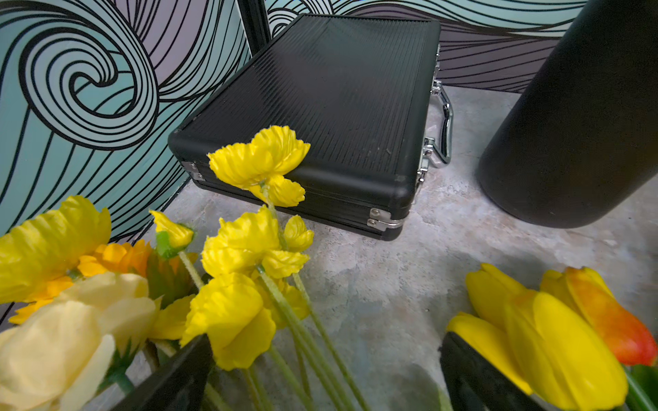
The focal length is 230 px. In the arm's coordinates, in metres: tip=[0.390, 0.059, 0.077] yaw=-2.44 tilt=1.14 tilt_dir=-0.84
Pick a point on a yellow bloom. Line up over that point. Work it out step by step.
Yellow bloom: at (51, 238)
Spot straight below the gripper: (332, 365)
Error right in the picture ~ -0.133 m
Error up in the picture ~ 0.041 m
Picture right, in the arm's axes = (cos(yaw), sin(yaw)) = (cos(-2.44), sin(-2.44)) = (-0.764, -0.645)
Picture up, in the arm's axes = (-sin(yaw), cos(yaw)) = (0.645, -0.764)
Move = error right * picture right + error up * picture up = -0.133 * (-0.764, -0.645) + 0.041 * (0.645, -0.764) = (0.128, 0.054) m
New position = tip + move = (0.390, 0.059) + (0.128, 0.054) = (0.518, 0.113) m
Distance to move = sqrt(0.128**2 + 0.054**2) = 0.139 m
Lined up already (within 0.02 m)? 0.139 >= 0.02, so no
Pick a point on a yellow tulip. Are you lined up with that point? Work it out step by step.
Yellow tulip: at (572, 370)
Spot straight below the gripper: (332, 365)
Error right in the picture ~ 0.106 m
Error up in the picture ~ -0.010 m
Picture right, in the arm's axes = (cos(yaw), sin(yaw)) = (cos(-2.44), sin(-2.44)) = (-0.764, -0.645)
Picture up, in the arm's axes = (-sin(yaw), cos(yaw)) = (0.645, -0.764)
Move = error right * picture right + error up * picture up = 0.106 * (-0.764, -0.645) + (-0.010) * (0.645, -0.764) = (-0.087, -0.061) m
New position = tip + move = (0.390, 0.059) + (-0.087, -0.061) = (0.303, -0.002) m
Distance to move = sqrt((-0.087)**2 + (-0.061)**2) = 0.106 m
Lined up (within 0.02 m)? 0.106 >= 0.02, so no
